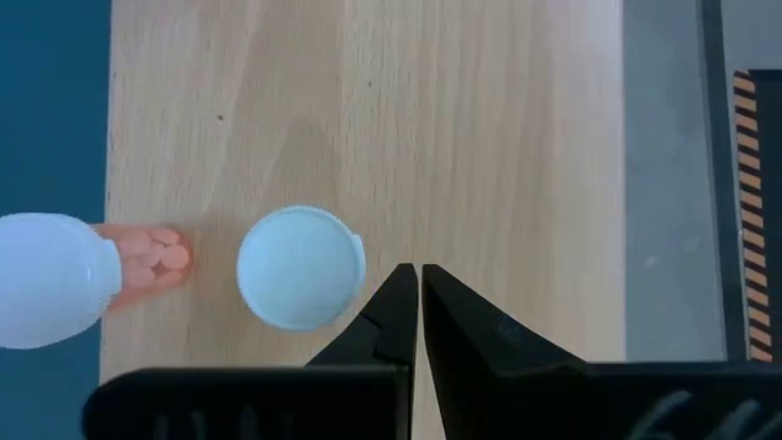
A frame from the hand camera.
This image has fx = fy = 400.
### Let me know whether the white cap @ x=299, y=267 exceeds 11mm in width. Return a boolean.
true

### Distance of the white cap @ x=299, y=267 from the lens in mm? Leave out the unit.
80

